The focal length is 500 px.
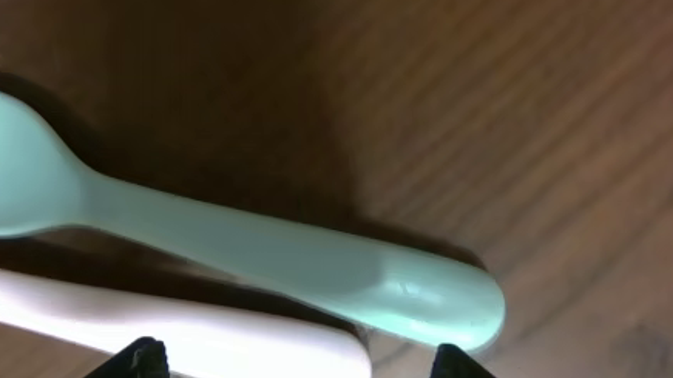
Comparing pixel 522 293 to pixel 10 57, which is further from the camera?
pixel 522 293

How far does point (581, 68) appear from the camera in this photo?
0.126m

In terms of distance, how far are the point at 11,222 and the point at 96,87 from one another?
0.039 metres

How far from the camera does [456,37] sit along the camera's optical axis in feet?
0.400

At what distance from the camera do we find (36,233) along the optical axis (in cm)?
11.8

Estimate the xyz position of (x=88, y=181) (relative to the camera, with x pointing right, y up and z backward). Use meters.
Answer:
(-0.060, 0.002, -0.116)

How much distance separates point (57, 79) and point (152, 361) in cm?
7.1

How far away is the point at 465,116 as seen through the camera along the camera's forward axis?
0.125 m

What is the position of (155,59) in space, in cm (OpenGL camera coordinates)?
(-4.3, 3.1, -11.6)

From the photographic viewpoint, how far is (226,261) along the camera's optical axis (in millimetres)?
124

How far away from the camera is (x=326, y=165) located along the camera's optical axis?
12.3cm

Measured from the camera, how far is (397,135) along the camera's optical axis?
0.124 m

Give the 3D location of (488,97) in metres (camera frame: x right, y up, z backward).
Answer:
(0.036, 0.022, -0.125)

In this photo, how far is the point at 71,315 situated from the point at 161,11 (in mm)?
77

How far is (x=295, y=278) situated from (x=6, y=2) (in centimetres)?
9.5

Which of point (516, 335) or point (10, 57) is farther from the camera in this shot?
point (516, 335)

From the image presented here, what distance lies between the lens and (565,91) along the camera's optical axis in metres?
0.126

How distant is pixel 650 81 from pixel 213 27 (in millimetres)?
106

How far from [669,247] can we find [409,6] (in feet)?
0.297

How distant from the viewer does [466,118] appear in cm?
12.5
